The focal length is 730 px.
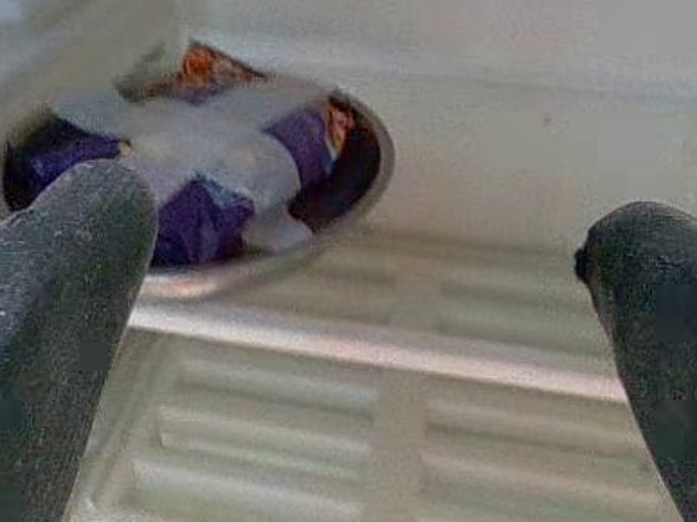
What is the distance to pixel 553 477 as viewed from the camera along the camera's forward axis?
0.396 m

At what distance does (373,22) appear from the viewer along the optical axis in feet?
1.377

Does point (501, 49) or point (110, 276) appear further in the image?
point (501, 49)

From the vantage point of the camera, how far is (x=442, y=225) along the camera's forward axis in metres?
0.505

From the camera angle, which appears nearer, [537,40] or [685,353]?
[685,353]

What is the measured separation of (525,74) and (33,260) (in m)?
0.391

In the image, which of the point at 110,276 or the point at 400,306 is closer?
the point at 110,276

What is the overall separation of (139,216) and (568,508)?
34.4 cm

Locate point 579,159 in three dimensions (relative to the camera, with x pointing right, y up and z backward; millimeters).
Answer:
(141, 63, -449)

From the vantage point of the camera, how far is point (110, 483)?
0.383 metres

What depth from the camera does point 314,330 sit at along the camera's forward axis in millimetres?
256

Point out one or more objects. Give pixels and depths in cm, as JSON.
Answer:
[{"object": "taped bowl", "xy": [208, 166], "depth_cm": 26.9}]

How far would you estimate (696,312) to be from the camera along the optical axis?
0.259ft

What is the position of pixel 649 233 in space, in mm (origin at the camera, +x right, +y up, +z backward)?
(37, 4, -91)

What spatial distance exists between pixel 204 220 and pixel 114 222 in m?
0.167

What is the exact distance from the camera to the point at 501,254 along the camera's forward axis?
1.674 ft

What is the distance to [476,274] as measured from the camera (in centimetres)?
49.6

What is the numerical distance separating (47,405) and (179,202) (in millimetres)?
191
